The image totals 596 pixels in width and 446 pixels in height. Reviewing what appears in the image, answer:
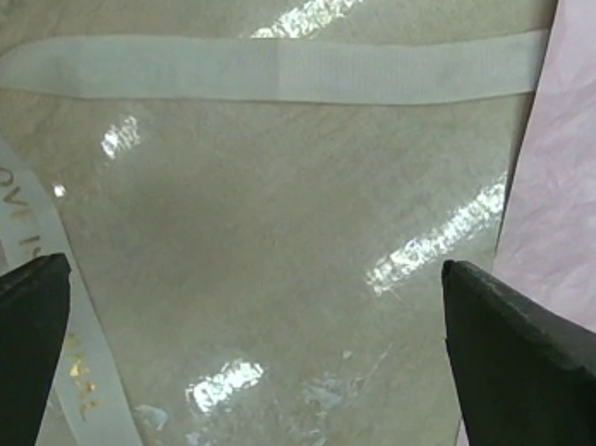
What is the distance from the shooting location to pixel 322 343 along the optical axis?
0.932 ft

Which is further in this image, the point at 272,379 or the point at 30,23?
the point at 272,379

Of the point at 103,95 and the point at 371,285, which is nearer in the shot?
the point at 103,95

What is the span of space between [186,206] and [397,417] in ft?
0.415

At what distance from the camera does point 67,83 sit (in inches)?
10.13

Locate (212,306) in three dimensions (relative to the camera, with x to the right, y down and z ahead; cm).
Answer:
(-3.5, 3.4, 27.7)

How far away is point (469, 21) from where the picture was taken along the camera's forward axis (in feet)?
0.901

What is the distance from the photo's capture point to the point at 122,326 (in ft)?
0.896

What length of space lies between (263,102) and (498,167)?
0.103m

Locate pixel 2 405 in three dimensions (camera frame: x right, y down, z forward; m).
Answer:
(-0.050, 0.031, 0.115)

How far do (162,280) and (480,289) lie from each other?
0.568 ft

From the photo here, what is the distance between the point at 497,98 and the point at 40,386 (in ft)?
0.711

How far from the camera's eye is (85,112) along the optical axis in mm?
261

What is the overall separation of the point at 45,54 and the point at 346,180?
129 millimetres

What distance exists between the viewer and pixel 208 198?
10.66 inches

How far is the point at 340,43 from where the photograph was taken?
10.61 inches

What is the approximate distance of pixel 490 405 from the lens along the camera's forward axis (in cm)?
11.8

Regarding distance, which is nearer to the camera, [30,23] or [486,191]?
[30,23]

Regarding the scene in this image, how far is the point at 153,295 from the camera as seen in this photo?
0.273 metres

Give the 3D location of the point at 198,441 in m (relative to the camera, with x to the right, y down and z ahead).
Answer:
(-0.041, 0.089, 0.283)

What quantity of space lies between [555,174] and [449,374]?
9.7cm
